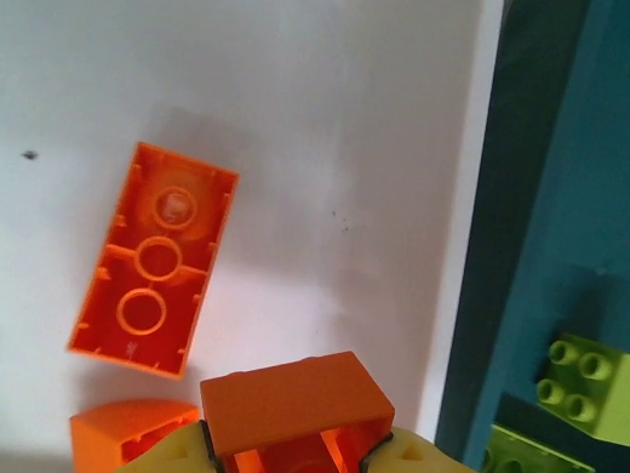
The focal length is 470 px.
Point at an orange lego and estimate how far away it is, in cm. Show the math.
Location: (154, 267)
Edges: (124, 364), (188, 158)
Size in the image = sqrt((188 - 124)**2 + (364 - 158)**2) = 216 px
Physical size ~ 6.2 cm
Distance = focal length * physical size / size in the image = 470 * 6.2 / 216 = 13.5 cm
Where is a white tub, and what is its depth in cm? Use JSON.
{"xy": [343, 103], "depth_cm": 15.8}
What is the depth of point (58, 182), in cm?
15.2
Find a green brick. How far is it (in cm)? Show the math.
Location: (599, 388)
Edges: (585, 432), (612, 348)
Size in the image = sqrt((612 - 585)**2 + (432 - 348)**2) = 88 px
Physical size ~ 3.1 cm
Distance = focal length * physical size / size in the image = 470 * 3.1 / 88 = 16.6 cm
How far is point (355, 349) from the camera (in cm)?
17.2
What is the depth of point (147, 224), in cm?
13.8
